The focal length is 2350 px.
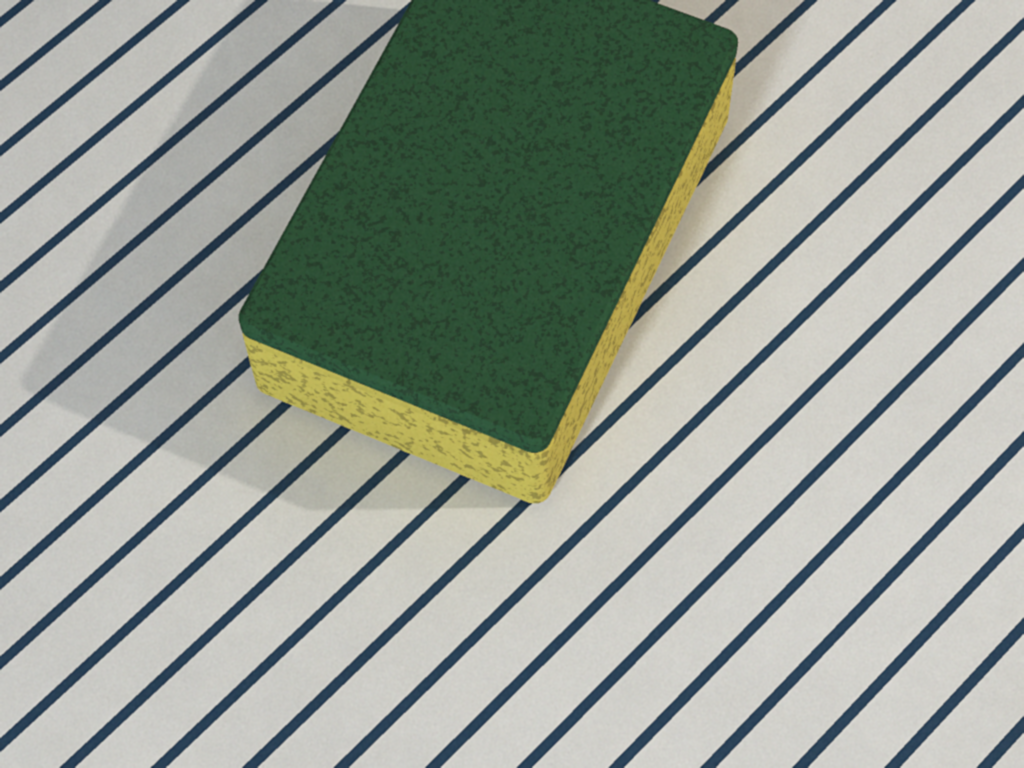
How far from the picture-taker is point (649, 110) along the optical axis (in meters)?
0.505

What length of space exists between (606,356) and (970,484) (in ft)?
0.272

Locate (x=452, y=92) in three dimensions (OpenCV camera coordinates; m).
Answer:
(-0.013, -0.063, 0.507)

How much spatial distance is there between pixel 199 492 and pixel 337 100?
102 mm

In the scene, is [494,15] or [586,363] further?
[494,15]

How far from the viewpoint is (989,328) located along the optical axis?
52.0cm

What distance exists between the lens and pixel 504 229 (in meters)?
0.493

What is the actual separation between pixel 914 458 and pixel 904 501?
0.034ft

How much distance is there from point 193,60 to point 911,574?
0.205 m

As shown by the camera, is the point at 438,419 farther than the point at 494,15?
No

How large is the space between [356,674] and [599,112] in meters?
0.130

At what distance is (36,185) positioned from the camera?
0.539m

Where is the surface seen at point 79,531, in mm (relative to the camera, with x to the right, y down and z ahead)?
(-93, 32, 503)

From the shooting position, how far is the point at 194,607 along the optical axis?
0.496m

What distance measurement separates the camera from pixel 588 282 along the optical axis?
19.19 inches

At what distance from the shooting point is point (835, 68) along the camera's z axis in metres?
0.549

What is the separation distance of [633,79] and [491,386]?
0.079 metres

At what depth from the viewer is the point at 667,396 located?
514 mm

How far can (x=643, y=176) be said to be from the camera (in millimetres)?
498

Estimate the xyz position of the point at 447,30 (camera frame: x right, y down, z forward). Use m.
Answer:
(-0.014, -0.077, 0.514)
